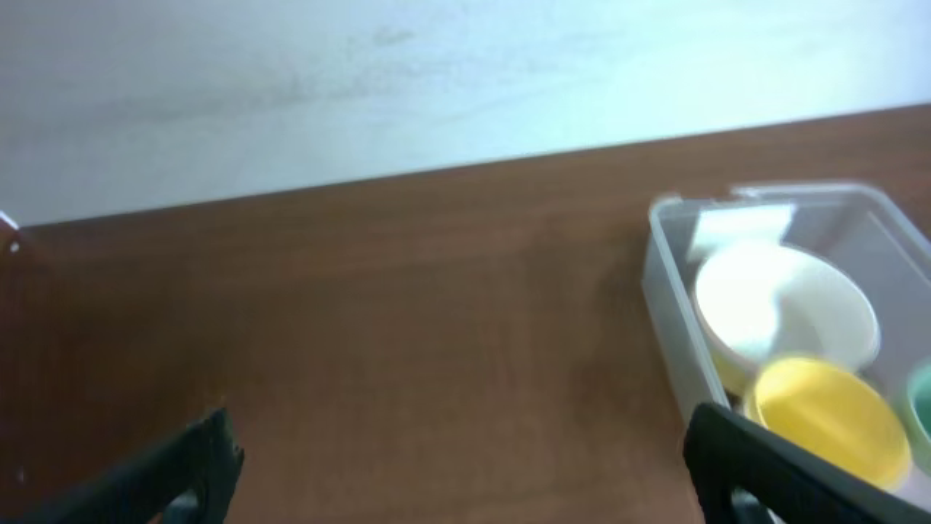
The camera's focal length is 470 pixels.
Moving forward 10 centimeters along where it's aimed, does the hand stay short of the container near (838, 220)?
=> yes
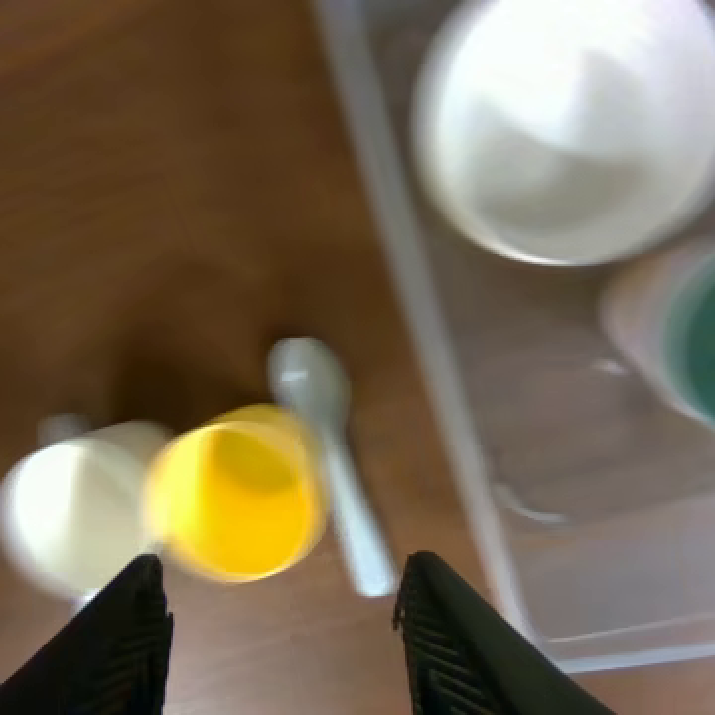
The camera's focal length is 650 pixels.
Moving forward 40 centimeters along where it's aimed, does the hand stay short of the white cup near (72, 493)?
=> no
